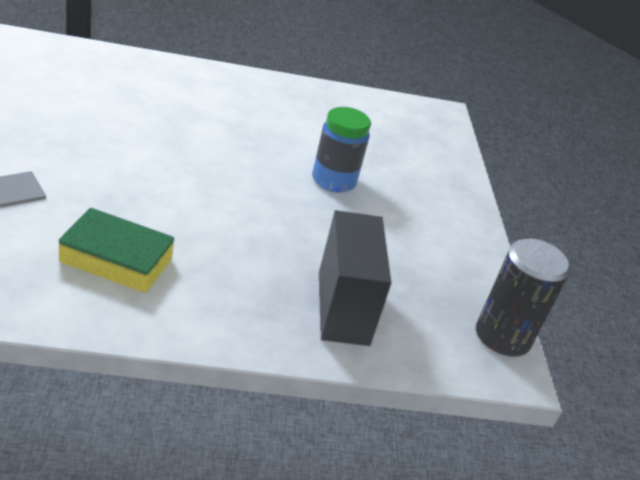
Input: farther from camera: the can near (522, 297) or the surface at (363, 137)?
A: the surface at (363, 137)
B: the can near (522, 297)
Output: A
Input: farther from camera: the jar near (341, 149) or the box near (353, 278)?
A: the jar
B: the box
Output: A
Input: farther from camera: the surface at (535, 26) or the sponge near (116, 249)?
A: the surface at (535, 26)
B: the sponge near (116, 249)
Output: A
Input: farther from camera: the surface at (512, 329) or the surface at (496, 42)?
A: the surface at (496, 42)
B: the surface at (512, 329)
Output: A
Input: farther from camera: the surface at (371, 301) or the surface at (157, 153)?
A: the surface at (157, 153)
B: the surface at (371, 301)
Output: A
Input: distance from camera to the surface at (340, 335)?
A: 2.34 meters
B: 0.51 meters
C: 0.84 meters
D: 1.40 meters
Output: C
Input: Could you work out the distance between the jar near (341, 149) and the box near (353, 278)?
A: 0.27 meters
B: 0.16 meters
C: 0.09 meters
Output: A
